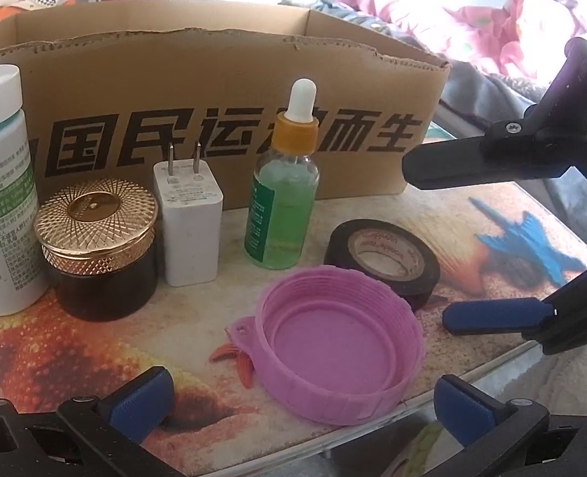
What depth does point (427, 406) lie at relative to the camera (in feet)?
0.50

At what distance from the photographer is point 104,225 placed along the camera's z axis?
14.4cm

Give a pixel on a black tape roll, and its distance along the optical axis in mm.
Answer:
[381, 254], 221 mm

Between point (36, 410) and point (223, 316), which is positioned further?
point (223, 316)

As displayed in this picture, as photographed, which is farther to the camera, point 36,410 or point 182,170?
point 182,170

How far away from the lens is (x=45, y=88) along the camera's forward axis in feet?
0.47

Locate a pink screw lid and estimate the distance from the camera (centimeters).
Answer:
(340, 347), 16.3 centimeters

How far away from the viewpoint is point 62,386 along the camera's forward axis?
0.13 metres

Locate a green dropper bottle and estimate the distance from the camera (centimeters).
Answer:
(283,195), 17.7 centimeters

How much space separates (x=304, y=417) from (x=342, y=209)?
15.3cm

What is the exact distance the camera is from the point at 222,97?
18.9 centimetres

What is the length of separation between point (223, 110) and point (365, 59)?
0.08 metres

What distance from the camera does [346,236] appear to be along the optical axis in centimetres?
21.4

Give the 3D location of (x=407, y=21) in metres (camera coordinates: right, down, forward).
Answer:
(0.255, -0.508, 0.815)

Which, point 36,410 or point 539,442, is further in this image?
point 36,410

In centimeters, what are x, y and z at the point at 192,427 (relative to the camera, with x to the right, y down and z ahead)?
(-3.7, 6.6, 13.0)

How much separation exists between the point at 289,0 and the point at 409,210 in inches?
44.29

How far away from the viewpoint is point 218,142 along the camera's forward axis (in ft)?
0.67

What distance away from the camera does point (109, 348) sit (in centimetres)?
14.9

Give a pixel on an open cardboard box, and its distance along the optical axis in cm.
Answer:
[195, 87], 17.9 cm

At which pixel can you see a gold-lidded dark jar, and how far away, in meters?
(100,254), 0.137 meters

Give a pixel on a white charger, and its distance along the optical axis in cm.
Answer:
[189, 227], 16.6 cm

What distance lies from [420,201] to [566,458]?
0.25 metres
